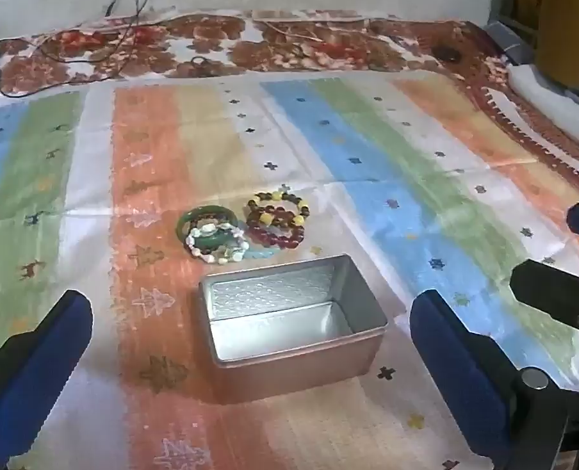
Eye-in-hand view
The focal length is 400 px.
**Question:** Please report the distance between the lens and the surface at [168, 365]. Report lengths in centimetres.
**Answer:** 32.7

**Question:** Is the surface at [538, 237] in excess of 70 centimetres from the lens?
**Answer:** nope

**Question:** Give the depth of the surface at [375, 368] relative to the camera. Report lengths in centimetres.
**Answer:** 34.9

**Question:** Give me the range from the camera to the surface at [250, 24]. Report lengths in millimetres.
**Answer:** 976

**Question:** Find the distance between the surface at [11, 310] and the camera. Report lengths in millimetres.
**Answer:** 328

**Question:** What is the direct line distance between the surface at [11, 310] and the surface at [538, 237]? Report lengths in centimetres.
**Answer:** 70.0

